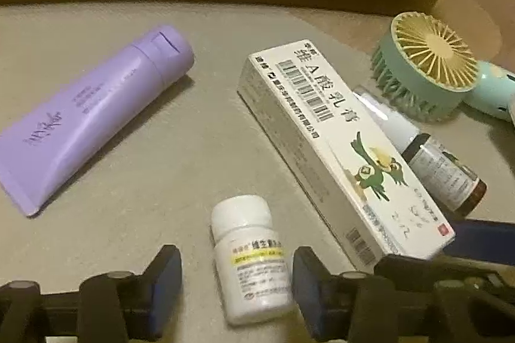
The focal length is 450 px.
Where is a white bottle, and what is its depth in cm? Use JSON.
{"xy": [252, 259], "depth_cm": 16.3}
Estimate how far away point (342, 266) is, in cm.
19.5
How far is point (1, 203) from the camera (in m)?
0.180
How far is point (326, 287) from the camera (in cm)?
10.5
